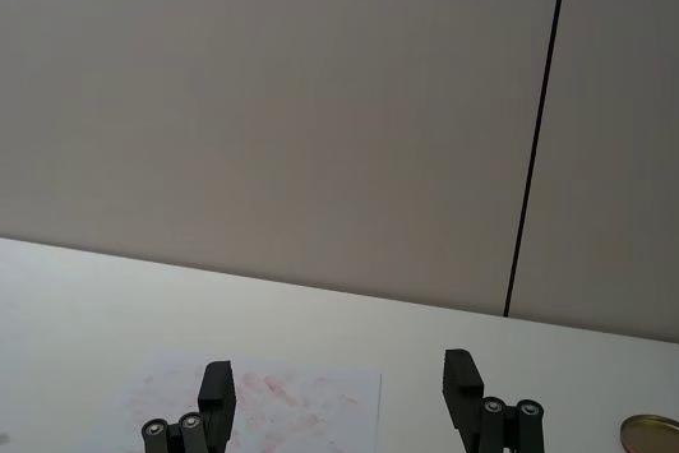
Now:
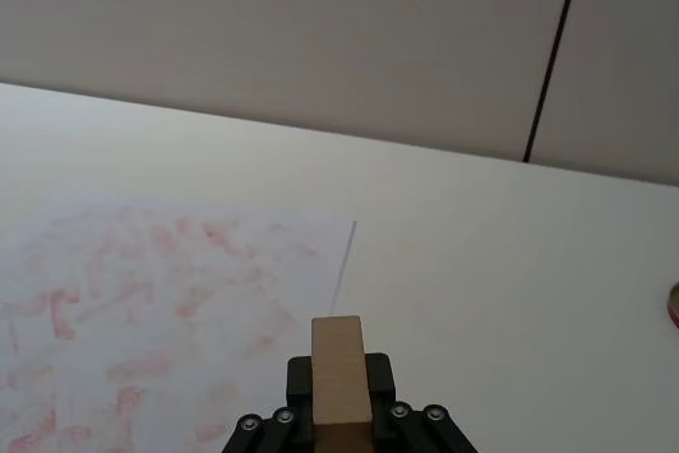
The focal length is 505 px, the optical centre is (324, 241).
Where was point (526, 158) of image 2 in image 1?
[506, 313]
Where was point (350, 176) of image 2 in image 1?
[371, 333]
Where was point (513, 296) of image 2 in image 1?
hidden
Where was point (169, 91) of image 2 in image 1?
[216, 258]
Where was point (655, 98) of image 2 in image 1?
[596, 272]
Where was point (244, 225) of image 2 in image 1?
[296, 378]
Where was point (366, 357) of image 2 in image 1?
out of view
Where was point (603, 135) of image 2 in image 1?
[562, 297]
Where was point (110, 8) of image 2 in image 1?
[175, 197]
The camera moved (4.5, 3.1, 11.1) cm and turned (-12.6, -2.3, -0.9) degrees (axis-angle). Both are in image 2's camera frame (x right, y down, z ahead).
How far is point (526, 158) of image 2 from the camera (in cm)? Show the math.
Match in image 1: (506, 313)
Lens distortion: small
Corrected for the turn = (506, 313) rotated by (12.6, 2.3, 0.9) degrees = (528, 205)
Parallax in y = 205 - 158 = 47 px
Pixels from centre = 205 - 241 = -36 px
Depth = (focal length * move down - pixels from centre * move ahead) / parallax = (505 * 3.1 - (-36) * 11.1) / 47 = (1565.5 - (-399.6)) / 47 = 1965.1 / 47 = 41.8 cm
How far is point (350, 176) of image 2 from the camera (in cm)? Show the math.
Match in image 1: (371, 333)
Lens distortion: small
Corrected for the turn = (371, 333) rotated by (12.6, 2.3, 0.9) degrees = (390, 222)
Parallax in y = 222 - 176 = 46 px
Pixels from centre = 222 - 241 = -19 px
Depth = (focal length * move down - pixels from centre * move ahead) / parallax = (505 * 3.1 - (-19) * 11.1) / 46 = (1565.5 - (-210.9)) / 46 = 1776.4 / 46 = 38.6 cm
